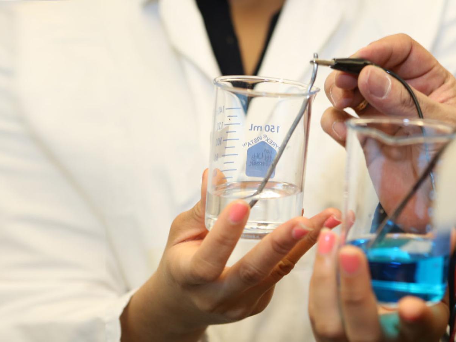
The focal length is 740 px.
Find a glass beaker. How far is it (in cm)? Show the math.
Position in the image: (381, 195)
Edge pixels: (383, 117), (408, 294)
Apparent span = √((408 − 383)² + (294 − 117)²) = 179 px
Actual span ≈ 8.3 cm
Depth = focal length × actual span ÷ apparent span = 740 × 8.3 ÷ 179 = 34.3 cm
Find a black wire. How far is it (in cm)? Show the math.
Position in the image: (408, 91)
Edge pixels: (383, 67), (423, 130)
Apparent span = √((423 − 383)² + (130 − 67)²) = 75 px
Actual span ≈ 4.2 cm
Depth = focal length × actual span ÷ apparent span = 740 × 4.2 ÷ 75 = 41.4 cm
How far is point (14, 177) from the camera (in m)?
0.569
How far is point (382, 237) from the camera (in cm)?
34.6
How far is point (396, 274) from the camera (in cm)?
33.8
